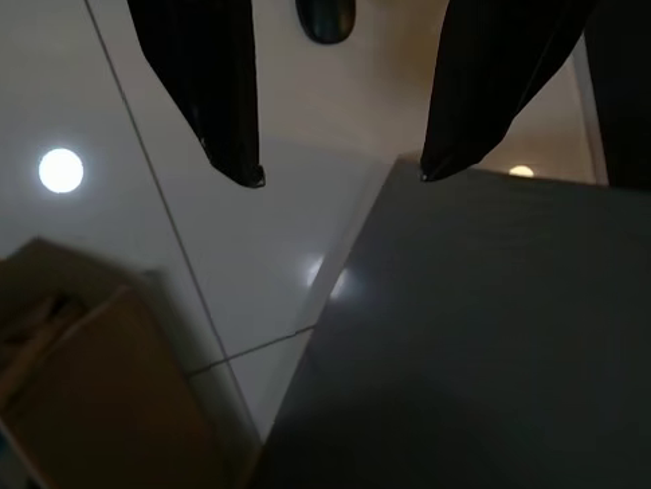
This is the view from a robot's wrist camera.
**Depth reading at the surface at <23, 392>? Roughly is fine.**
380 millimetres

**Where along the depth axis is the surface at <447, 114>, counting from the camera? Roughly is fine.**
95 millimetres

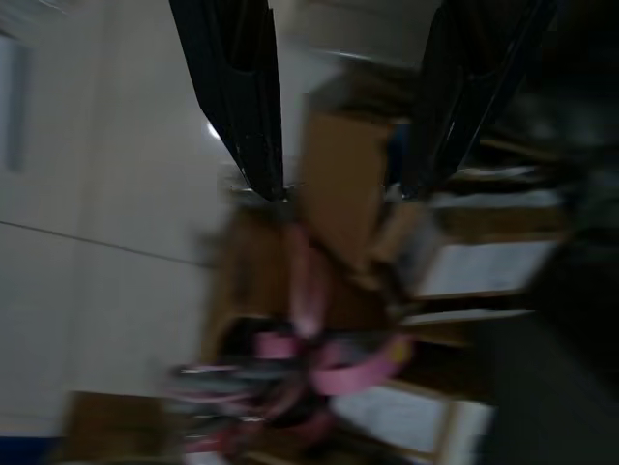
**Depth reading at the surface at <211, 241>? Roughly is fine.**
878 millimetres

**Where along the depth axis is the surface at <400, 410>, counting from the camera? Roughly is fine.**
586 millimetres

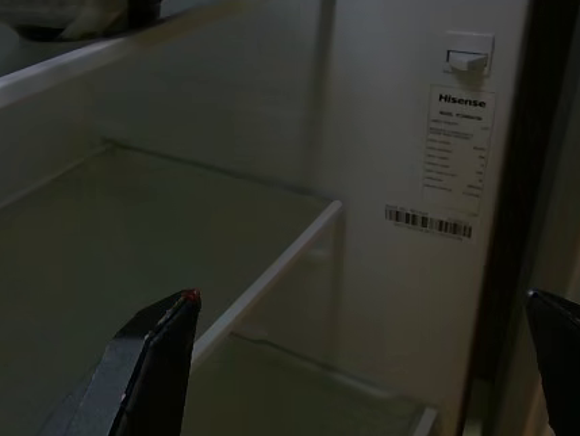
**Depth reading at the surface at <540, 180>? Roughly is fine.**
347 millimetres

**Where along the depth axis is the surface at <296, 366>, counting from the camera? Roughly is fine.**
560 millimetres

